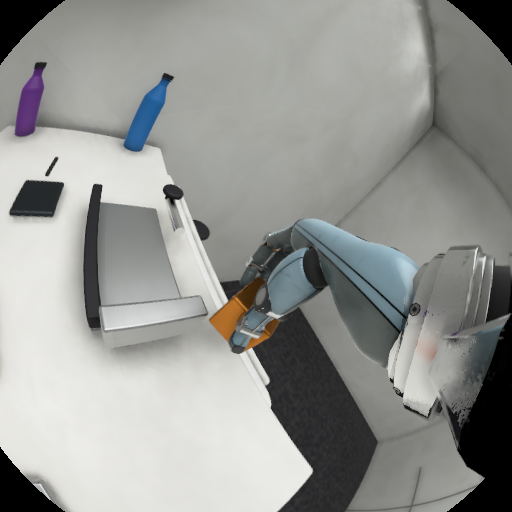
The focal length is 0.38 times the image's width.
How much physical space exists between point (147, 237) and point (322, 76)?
0.826 m

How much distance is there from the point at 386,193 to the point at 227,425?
6.470 ft

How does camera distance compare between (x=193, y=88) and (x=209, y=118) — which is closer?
(x=193, y=88)

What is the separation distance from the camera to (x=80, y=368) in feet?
0.342

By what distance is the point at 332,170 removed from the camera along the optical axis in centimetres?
104.8

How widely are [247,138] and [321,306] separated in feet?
5.789

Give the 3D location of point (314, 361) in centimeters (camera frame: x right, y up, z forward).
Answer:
(57.3, -103.3, 163.2)

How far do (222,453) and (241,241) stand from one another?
115.5 cm

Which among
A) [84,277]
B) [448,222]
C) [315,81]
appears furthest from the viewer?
[448,222]

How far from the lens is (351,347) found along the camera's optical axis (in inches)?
65.21

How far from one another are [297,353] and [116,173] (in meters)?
1.792

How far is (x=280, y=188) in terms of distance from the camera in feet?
3.224

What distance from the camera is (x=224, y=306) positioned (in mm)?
172

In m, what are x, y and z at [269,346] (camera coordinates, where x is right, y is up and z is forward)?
(0.110, -0.739, 1.452)

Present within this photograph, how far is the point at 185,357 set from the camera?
0.621ft

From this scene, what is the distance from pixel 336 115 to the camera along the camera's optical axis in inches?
27.02

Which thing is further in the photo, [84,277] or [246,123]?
[246,123]

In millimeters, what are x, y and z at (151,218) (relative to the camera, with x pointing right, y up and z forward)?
(-168, 60, 275)

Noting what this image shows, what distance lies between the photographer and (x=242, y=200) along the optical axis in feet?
3.036

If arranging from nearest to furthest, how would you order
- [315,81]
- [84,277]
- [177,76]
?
1. [84,277]
2. [177,76]
3. [315,81]

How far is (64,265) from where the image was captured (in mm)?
147

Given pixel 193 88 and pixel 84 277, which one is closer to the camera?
pixel 84 277

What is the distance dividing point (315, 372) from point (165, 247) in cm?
183.2
